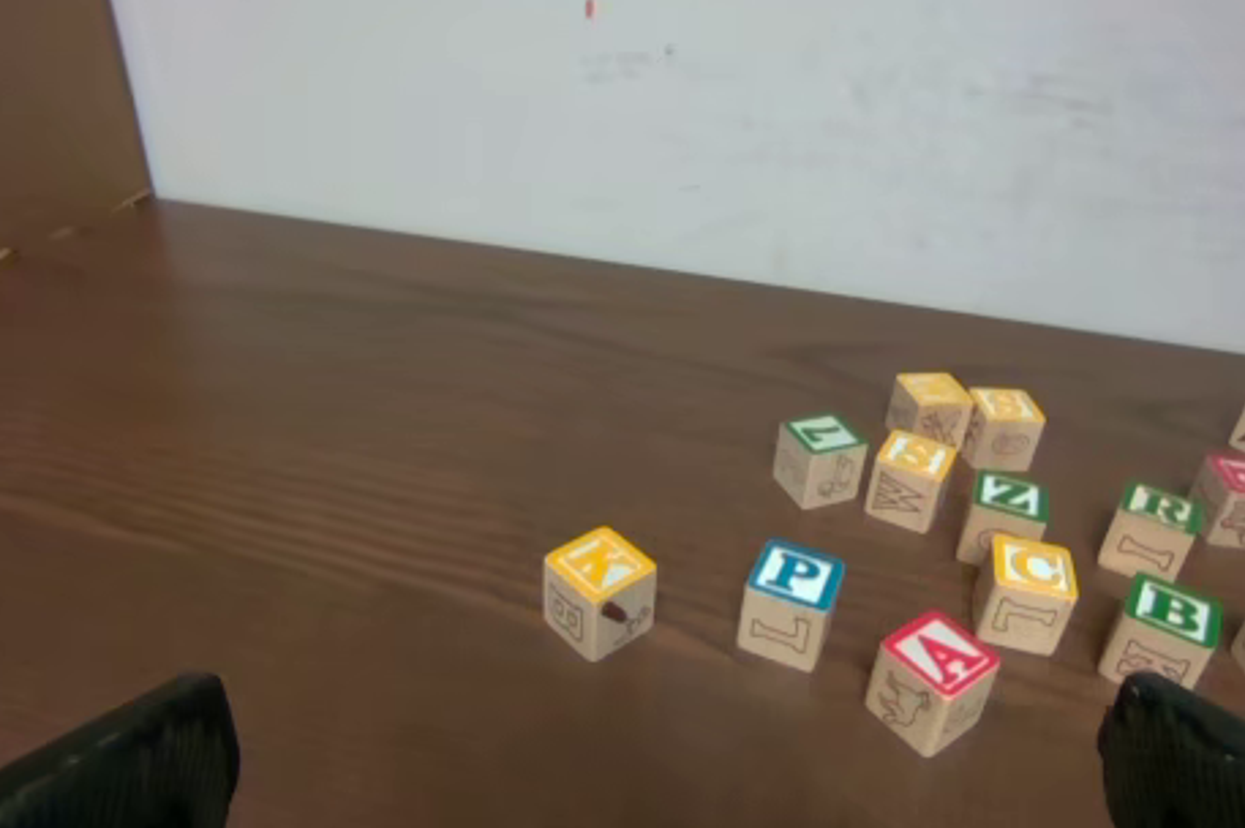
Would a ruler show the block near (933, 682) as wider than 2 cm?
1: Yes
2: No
1
